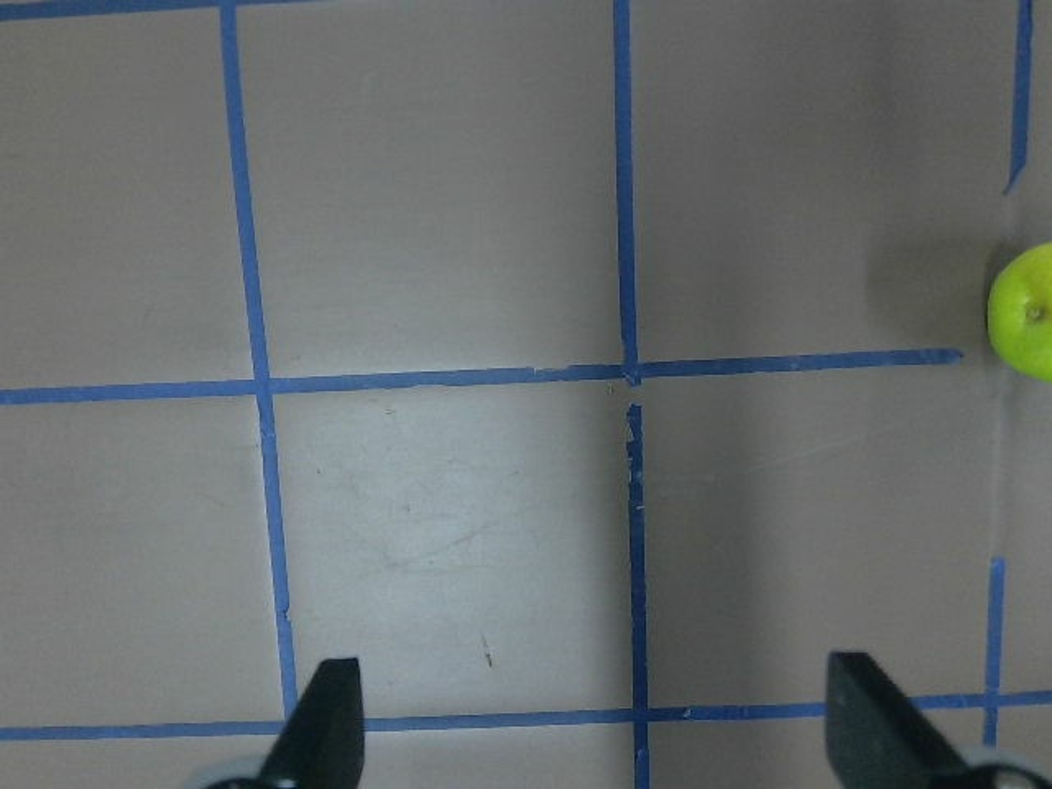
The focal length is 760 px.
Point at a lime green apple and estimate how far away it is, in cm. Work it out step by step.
Position in the image: (1021, 295)
Edges: (1019, 257), (1019, 370)
Apparent span = 370 - 257 = 113 px
Physical span ≈ 6.7 cm
Distance = focal length · physical span / apparent span = 760 · 6.7 / 113 = 45.1 cm
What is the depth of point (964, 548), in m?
0.504
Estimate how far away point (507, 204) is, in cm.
47.5
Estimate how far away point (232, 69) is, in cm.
46.5
